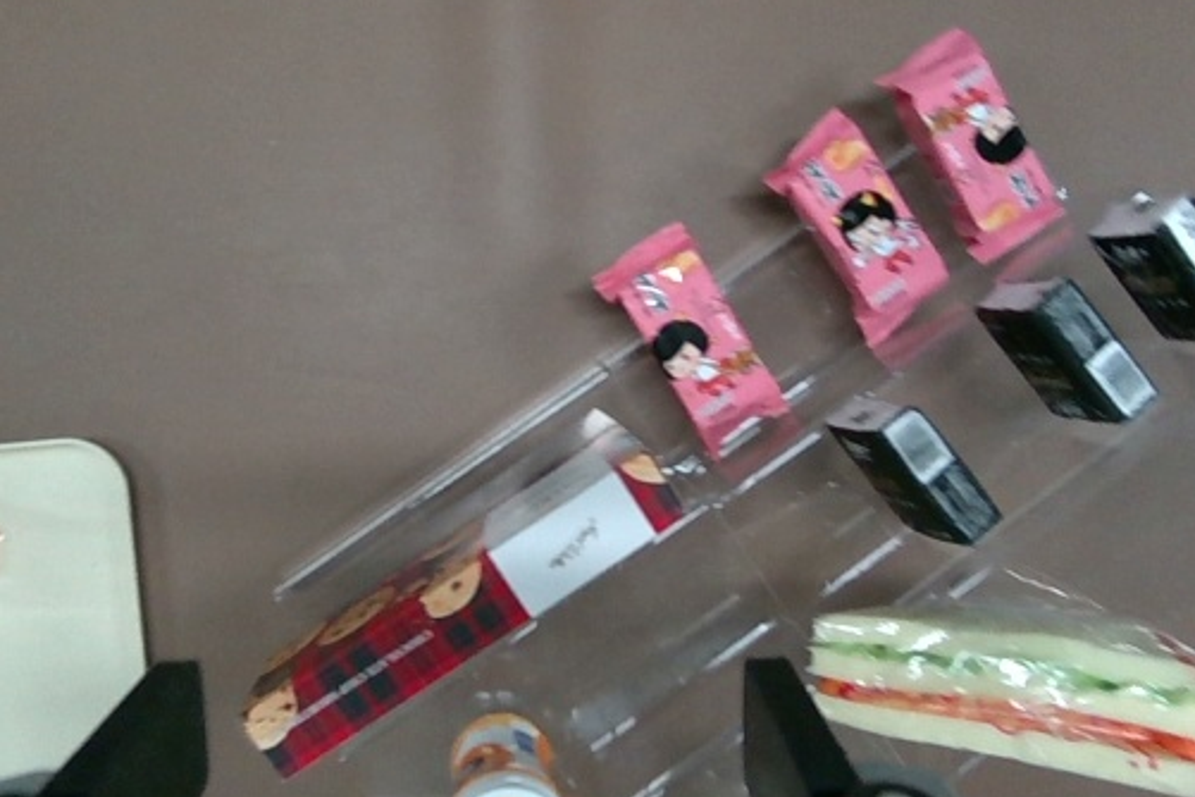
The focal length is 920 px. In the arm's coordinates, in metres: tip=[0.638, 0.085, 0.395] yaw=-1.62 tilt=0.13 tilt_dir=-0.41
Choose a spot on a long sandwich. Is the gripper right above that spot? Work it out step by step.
Long sandwich: at (1105, 697)
Where the gripper would land: (498, 435)
Error right in the image ≈ 0.222 m
Error up in the image ≈ -0.079 m
Image right, in the arm's axes = (cos(yaw), sin(yaw)) = (cos(-1.62), sin(-1.62)) = (-0.049, -0.999)
Image up, in the arm's axes = (-sin(yaw), cos(yaw)) = (0.999, -0.049)
Move = error right × image right + error up × image up = 0.222 × (-0.049, -0.999) + (-0.079) × (0.999, -0.049) = (-0.090, -0.218) m
Goal = tip + move = (0.638, 0.085) + (-0.090, -0.218) = (0.548, -0.133) m
Distance to move = √((-0.090)² + (-0.218)²) = 0.236 m
Lined up (within 0.02 m)? 0.236 ≥ 0.02, so no
